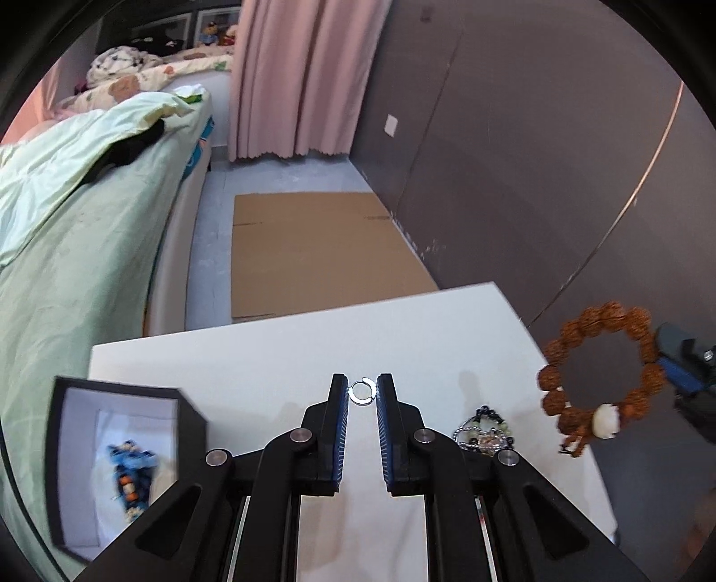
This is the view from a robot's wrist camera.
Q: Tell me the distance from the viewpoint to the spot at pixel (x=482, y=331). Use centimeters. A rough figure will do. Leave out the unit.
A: 27
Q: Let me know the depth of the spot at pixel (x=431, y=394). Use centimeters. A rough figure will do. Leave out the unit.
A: 21
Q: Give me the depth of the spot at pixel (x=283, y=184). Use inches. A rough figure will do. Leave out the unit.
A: 48
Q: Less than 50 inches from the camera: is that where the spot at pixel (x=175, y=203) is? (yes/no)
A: yes
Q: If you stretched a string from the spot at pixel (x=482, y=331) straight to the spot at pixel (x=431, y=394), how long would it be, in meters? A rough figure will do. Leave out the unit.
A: 0.10
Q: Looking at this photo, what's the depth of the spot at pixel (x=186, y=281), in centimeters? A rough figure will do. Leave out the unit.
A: 62
